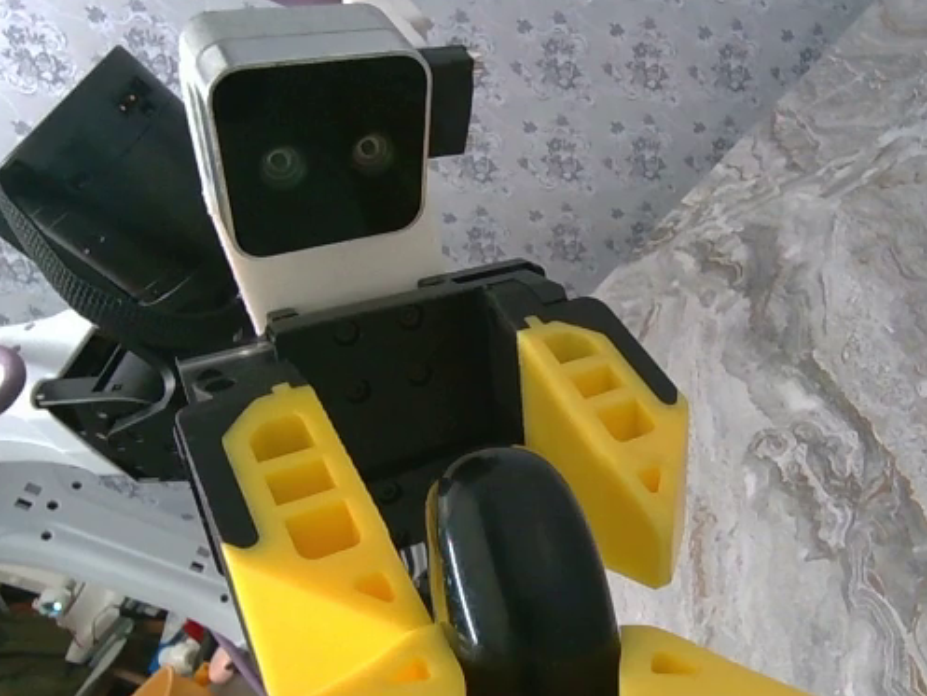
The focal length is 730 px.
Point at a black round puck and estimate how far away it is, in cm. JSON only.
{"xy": [523, 618], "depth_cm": 7.9}
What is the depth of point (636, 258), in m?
0.708
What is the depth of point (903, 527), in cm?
37.2
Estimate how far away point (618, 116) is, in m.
0.712
